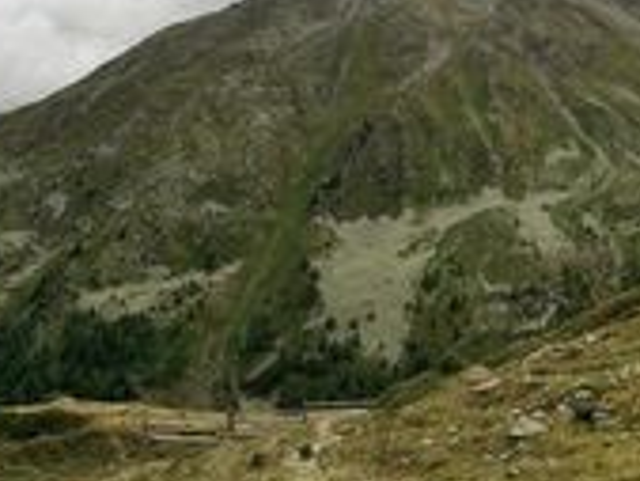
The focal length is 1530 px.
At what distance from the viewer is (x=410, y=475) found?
5697 centimetres

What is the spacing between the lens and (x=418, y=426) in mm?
67106

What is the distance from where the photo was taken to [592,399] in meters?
59.9

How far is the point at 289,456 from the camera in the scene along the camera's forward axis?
218 feet

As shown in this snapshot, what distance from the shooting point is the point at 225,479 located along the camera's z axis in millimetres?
63105

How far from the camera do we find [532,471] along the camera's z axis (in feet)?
169

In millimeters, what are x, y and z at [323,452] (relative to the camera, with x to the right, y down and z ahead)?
(25, 8937, 66217)

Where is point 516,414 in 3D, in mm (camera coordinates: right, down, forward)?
(7159, 6679, 61817)

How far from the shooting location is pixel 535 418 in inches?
2358

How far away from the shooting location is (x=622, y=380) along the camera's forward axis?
63.7m

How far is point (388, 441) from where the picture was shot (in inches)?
2571
